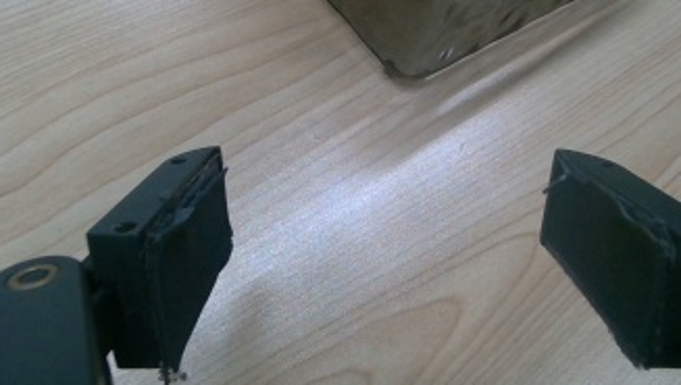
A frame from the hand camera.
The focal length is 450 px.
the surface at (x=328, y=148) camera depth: 163 mm
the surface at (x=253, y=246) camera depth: 146 mm
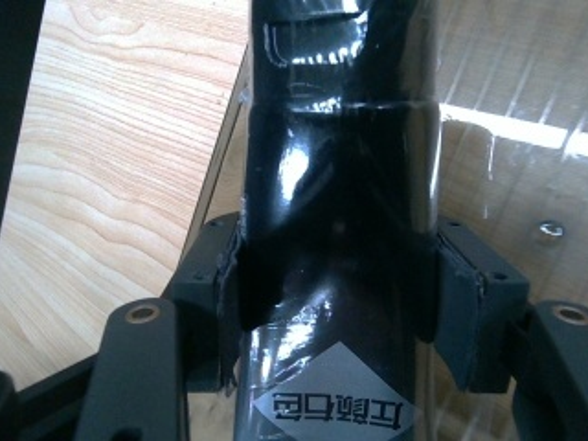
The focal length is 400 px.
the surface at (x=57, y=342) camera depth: 270 mm
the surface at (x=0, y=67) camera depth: 883 mm
